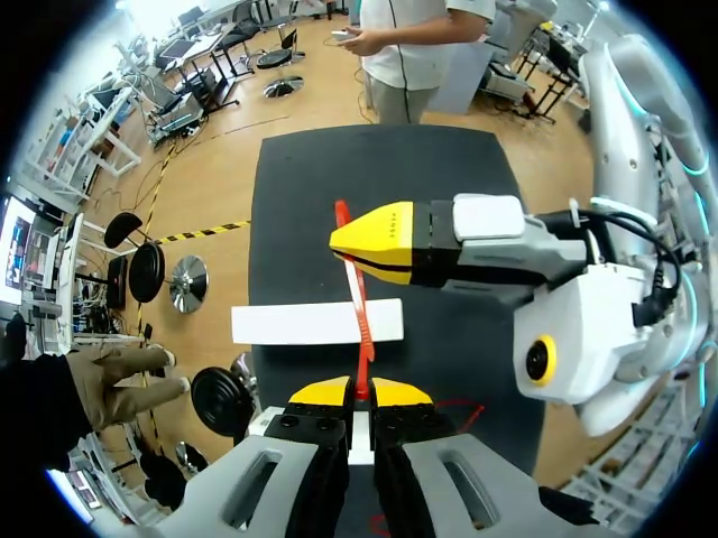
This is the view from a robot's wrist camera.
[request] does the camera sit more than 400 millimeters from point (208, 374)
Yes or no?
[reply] yes
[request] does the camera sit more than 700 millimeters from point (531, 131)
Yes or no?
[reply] yes
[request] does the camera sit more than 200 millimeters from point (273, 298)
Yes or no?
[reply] yes
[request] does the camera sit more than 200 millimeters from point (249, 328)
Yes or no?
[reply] yes
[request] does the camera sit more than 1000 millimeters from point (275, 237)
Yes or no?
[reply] no
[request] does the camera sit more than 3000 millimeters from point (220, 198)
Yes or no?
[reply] no
